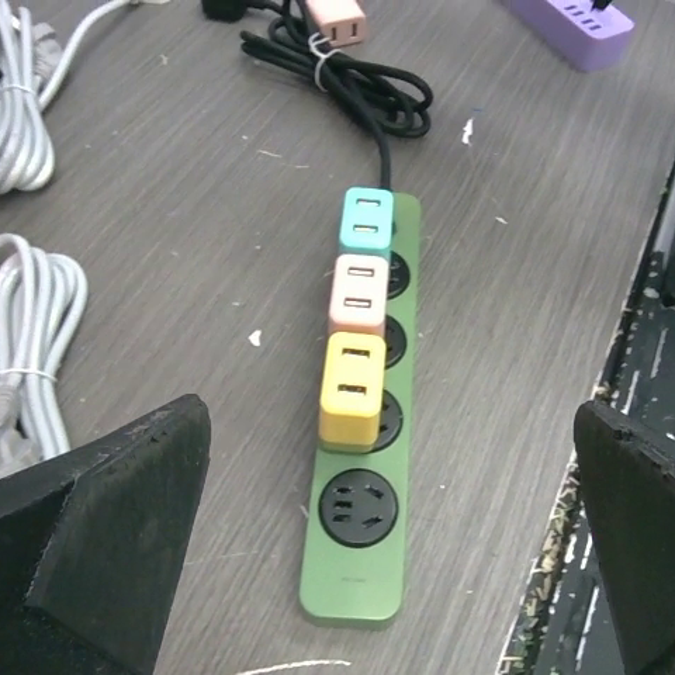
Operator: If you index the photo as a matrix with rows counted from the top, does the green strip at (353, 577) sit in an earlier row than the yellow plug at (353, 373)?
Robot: no
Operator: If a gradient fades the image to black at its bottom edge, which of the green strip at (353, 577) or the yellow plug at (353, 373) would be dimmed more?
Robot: the green strip
